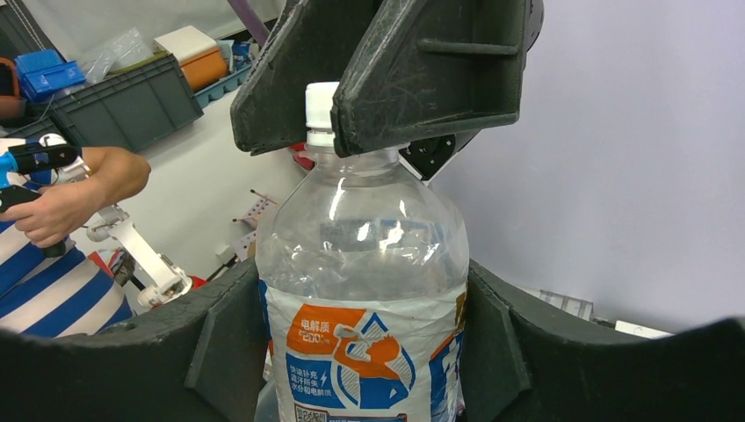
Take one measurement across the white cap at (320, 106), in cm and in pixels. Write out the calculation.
Actual size ≈ 1.5 cm
Edges: (317, 145), (322, 83)
Size in the image = √((322 - 317)² + (145 - 83)²) = 62 px
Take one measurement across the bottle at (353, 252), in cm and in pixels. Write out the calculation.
Actual size ≈ 6.2 cm
Edges: (256, 252), (468, 252)
Size in the image = 468 - 256 = 212 px
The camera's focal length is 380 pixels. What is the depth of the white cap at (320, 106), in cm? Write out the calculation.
Distance from the camera = focal length · actual size / size in the image = 380 · 1.5 / 62 = 9.2 cm
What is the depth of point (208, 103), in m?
2.227
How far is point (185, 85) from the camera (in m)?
2.006
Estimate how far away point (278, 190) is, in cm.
270.9
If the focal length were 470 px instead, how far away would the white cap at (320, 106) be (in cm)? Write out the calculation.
Distance from the camera = focal length · actual size / size in the image = 470 · 1.5 / 62 = 11.4 cm
